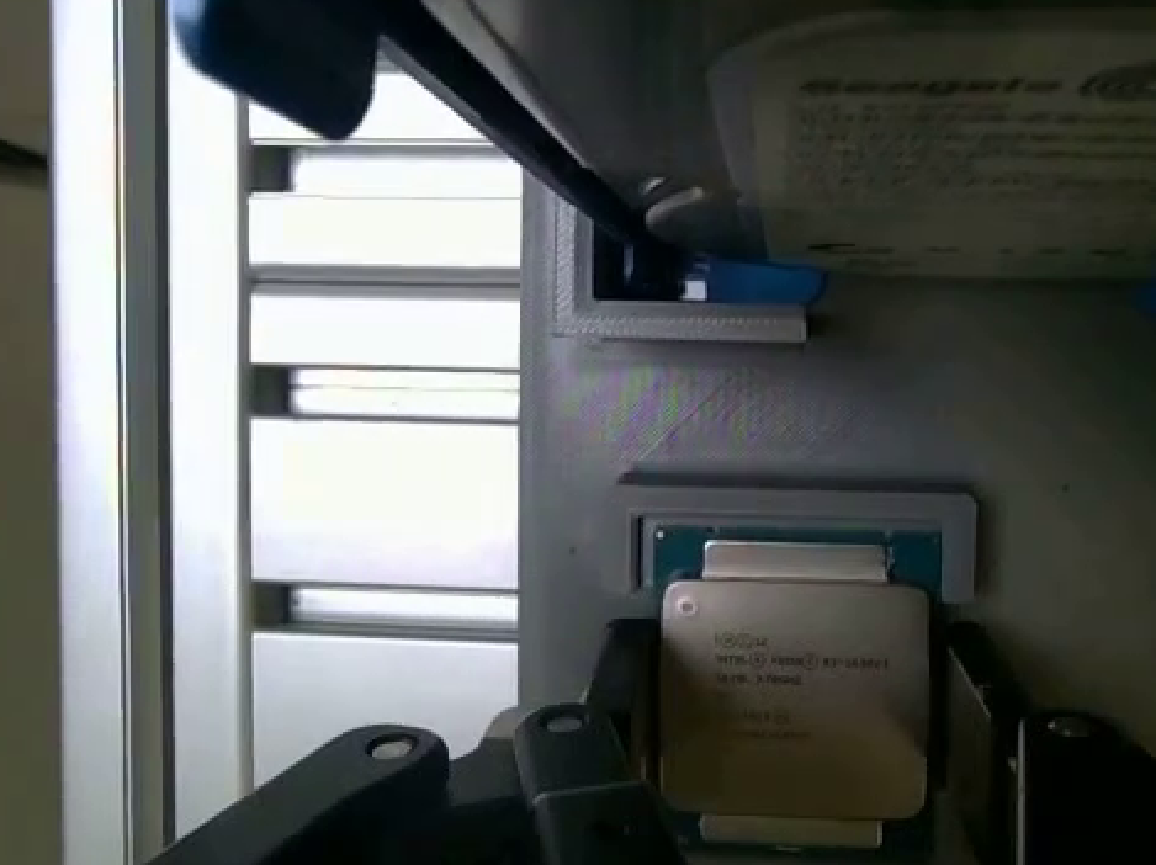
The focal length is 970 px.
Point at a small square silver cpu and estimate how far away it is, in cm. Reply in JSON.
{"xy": [797, 681], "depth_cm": 14.4}
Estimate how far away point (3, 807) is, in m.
1.05
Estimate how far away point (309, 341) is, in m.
0.17
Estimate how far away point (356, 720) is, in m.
0.17
